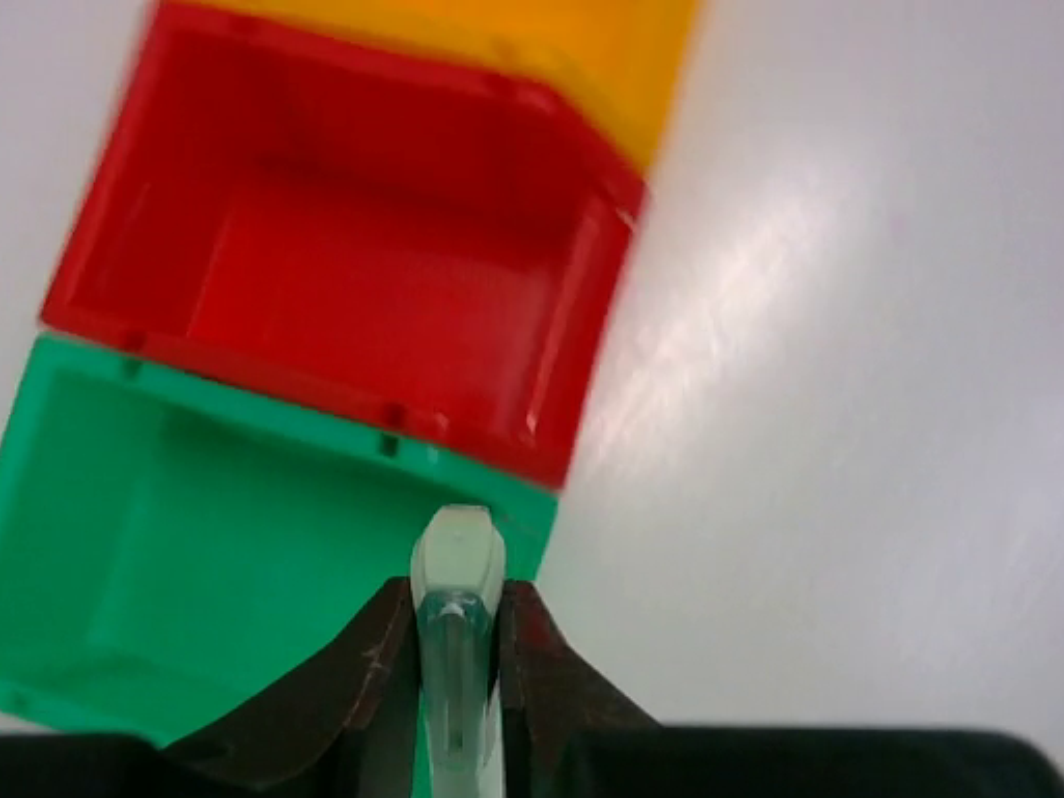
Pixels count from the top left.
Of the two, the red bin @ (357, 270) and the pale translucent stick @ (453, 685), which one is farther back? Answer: red bin
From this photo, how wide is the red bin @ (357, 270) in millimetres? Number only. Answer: 119
